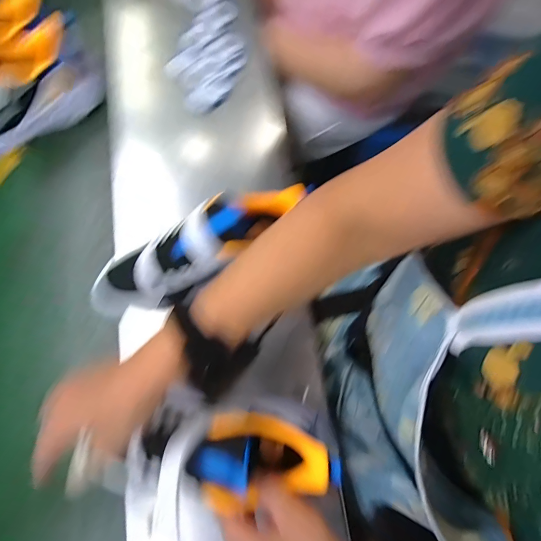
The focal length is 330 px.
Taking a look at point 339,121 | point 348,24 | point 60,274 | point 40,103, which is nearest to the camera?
point 348,24

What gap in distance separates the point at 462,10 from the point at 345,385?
1.492ft

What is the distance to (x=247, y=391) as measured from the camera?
13.79 inches

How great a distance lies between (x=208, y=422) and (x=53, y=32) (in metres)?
0.514

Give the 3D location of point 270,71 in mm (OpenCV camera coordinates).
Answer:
(0, -319, 527)

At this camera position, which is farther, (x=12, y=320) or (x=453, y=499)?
(x=12, y=320)

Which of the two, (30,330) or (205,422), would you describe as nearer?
(205,422)

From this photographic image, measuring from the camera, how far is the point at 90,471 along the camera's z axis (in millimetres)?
245

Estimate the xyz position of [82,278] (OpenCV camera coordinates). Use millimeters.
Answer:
(-440, 19, 770)

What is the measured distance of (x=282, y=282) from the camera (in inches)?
10.02

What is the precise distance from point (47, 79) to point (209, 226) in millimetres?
344

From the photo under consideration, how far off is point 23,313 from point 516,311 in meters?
0.803

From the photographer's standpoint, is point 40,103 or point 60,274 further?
point 60,274

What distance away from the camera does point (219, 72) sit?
19.65 inches

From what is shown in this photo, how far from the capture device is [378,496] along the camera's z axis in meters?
0.376

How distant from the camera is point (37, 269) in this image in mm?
716

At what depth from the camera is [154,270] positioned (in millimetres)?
370

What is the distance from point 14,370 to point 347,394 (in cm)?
60.5

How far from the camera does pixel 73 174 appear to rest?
77.1 centimetres

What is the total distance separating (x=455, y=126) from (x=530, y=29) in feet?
3.935

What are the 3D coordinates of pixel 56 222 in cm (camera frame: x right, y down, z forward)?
(-49.7, -11.2, 76.4)

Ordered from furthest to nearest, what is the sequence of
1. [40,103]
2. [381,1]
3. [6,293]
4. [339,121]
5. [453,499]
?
1. [6,293]
2. [339,121]
3. [40,103]
4. [381,1]
5. [453,499]

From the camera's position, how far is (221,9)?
0.514 meters
